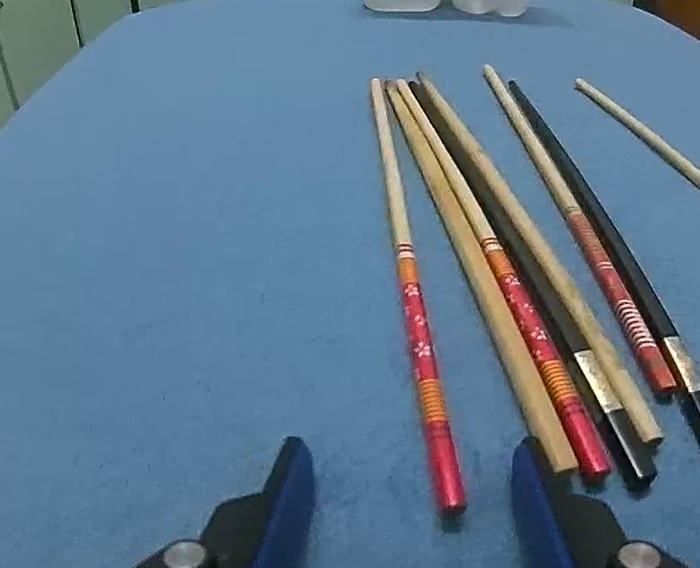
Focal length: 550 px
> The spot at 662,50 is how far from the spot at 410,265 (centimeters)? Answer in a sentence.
I get 36.4 centimeters.
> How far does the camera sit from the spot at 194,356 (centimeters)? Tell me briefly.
15.6 centimeters.
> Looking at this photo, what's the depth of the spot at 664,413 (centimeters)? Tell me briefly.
13.0 centimeters, roughly.
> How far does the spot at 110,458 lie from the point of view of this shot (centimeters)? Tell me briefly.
Looks like 13.1 centimeters.
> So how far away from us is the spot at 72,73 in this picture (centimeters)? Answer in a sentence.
I'd say 38.6 centimeters.
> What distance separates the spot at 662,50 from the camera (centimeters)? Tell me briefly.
Estimated at 37.4 centimeters.
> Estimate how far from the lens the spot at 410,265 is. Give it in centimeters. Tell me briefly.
17.2 centimeters from the camera.
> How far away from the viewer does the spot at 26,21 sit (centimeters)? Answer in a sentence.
The camera is 143.0 centimeters from the spot at 26,21.
